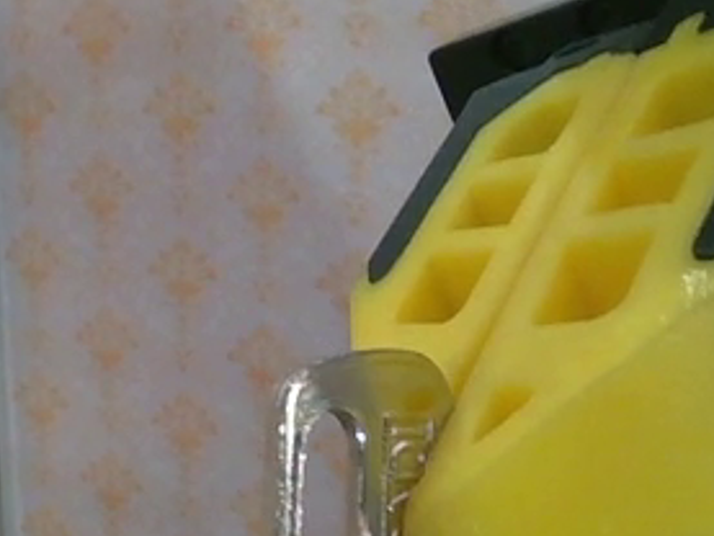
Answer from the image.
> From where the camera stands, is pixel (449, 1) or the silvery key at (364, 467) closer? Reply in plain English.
Looking at pixel (449, 1) and the silvery key at (364, 467), the camera sits closer to the silvery key at (364, 467).
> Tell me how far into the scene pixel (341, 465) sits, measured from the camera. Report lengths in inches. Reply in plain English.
The camera is separated from pixel (341, 465) by 3.4 inches.
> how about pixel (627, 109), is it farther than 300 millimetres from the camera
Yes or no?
No
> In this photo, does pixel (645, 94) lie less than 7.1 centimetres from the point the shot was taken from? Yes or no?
No
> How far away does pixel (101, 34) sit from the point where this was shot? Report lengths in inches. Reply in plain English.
From where the picture was taken, pixel (101, 34) is about 30.1 inches away.
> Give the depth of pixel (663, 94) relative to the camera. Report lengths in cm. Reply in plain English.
The distance from the camera to pixel (663, 94) is 11.1 centimetres.
